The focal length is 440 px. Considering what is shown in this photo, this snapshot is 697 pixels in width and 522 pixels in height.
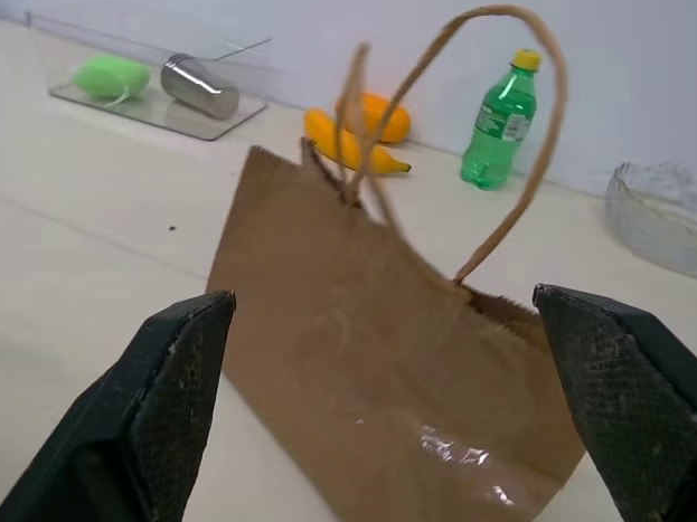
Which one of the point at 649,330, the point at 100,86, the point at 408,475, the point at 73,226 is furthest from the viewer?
the point at 100,86

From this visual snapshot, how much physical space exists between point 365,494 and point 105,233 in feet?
0.981

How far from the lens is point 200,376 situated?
0.080m

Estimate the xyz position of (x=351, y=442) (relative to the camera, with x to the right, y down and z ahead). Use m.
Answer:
(0.002, 0.089, 0.216)

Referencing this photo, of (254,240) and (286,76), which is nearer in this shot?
(254,240)

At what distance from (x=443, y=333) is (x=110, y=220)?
0.322m

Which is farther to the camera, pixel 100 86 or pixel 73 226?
pixel 100 86

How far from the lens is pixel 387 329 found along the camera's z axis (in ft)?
0.690

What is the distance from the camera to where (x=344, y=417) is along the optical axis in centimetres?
22.1

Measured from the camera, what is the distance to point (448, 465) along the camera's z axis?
0.621 feet

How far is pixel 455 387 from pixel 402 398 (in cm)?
2.9

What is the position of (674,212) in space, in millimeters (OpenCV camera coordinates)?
(422, -62, 576)

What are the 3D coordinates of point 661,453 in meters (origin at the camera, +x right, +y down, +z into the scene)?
(0.045, 0.028, 0.064)

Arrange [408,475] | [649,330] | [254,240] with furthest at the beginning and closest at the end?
[254,240]
[408,475]
[649,330]

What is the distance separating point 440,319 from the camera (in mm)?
190

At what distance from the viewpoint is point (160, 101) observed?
0.598 meters

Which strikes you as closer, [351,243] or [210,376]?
[210,376]

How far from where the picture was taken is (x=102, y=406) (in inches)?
2.36

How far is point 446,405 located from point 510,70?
456 mm

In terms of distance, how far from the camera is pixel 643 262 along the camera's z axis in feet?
1.633

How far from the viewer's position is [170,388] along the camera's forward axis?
6.7cm

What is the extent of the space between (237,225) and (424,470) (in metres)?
0.163

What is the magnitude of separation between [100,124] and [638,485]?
1.971ft
